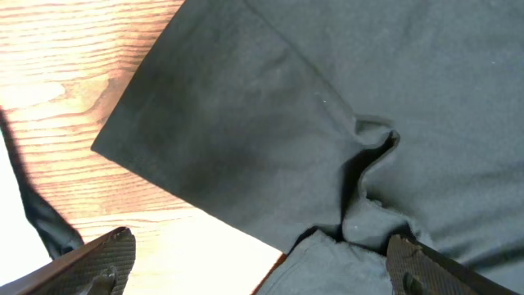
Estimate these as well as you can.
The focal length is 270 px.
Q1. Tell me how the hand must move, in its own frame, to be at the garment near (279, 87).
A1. right by 1.4 centimeters / up by 2.2 centimeters / forward by 14.5 centimeters

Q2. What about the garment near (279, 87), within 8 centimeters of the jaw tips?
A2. no

